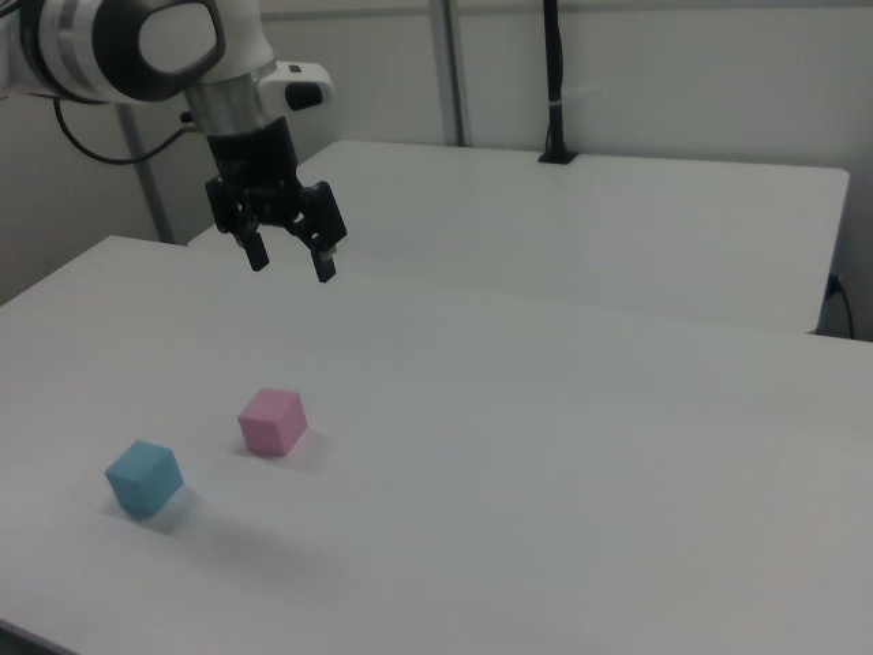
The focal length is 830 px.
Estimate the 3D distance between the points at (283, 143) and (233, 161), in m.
0.048
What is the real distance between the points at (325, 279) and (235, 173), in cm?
13.7
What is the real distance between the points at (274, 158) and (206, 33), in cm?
13.7
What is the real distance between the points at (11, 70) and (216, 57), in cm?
16.3
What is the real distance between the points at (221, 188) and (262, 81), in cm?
15.2
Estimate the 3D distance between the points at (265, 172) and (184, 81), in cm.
12.6
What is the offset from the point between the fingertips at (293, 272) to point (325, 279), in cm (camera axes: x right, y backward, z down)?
3.7, 3.3, 0.9
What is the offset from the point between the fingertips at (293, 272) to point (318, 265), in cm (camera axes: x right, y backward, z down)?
3.2, 4.4, -0.4
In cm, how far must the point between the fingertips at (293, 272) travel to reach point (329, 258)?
6.2
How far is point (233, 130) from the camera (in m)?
0.734
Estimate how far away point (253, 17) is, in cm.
70.9
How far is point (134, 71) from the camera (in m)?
0.625
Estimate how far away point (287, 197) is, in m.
0.788
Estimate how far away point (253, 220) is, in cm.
84.7
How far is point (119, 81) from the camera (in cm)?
62.8
